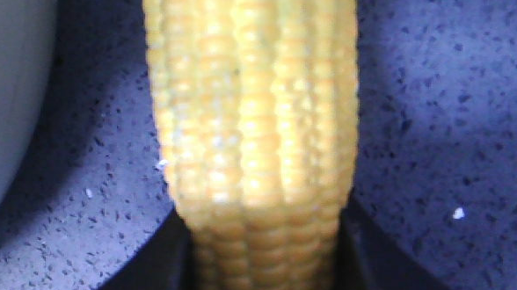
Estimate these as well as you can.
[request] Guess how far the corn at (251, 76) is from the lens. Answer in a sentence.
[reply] The image puts the corn at (251, 76) at a depth of 0.079 m.
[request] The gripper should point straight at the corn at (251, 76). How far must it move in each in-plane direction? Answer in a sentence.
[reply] To aim the arm at the corn at (251, 76), jog it 0.002 m left and 0.048 m up.
